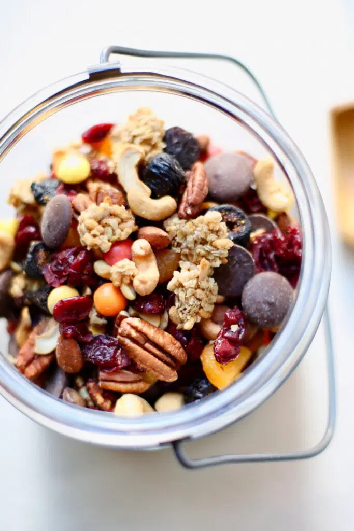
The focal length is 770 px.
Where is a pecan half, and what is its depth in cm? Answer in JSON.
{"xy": [152, 348], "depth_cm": 30.7}
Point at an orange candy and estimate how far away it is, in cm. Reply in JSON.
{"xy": [109, 300], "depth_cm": 31.0}
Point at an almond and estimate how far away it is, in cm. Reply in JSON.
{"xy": [69, 355], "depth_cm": 31.2}
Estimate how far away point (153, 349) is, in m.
0.307
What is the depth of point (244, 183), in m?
0.333
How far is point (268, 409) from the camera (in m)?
0.358
